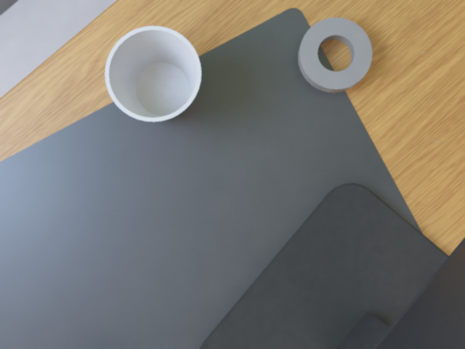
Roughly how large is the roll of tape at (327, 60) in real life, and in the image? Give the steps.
True span ≈ 6.5 cm
Edge pixels: (308, 81), (361, 27)
Apparent span = sqrt((361 - 308)^2 + (81 - 27)^2) = 76 px
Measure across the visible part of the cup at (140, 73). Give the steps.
True span ≈ 7.5 cm
Edge pixels: (105, 73), (200, 73)
Apparent span = 200 - 105 = 95 px
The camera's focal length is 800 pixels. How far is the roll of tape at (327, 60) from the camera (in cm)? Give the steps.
Depth = focal length * true span / apparent span = 800 * 6.5 / 76 = 68.4 cm
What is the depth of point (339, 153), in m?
0.71
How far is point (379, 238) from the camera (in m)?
0.70
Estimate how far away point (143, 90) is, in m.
0.71
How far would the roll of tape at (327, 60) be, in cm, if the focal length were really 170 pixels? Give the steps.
Depth = focal length * true span / apparent span = 170 * 6.5 / 76 = 14.5 cm
